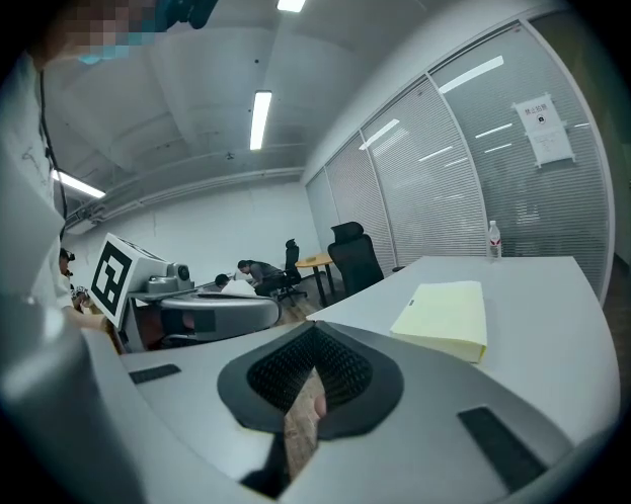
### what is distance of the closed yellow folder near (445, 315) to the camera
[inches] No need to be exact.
Around 13 inches.

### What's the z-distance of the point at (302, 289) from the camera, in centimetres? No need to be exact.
Around 327 centimetres.

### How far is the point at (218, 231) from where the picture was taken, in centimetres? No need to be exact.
Around 307 centimetres.

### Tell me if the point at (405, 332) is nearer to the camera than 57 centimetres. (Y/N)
Y.

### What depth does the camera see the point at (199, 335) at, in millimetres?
Around 96 millimetres.

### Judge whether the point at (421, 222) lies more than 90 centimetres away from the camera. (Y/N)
Y.

